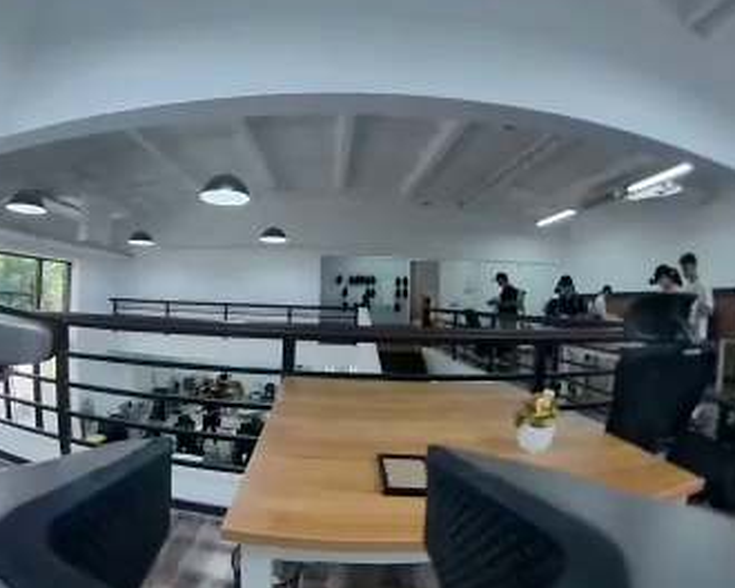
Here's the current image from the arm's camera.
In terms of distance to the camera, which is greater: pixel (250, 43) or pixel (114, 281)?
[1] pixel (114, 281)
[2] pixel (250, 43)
[1]
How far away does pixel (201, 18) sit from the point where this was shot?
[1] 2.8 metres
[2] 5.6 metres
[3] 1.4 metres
[3]
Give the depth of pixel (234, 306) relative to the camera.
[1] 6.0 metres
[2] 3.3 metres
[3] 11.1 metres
[1]
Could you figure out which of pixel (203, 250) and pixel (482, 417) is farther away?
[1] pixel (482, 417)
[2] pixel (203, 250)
[2]
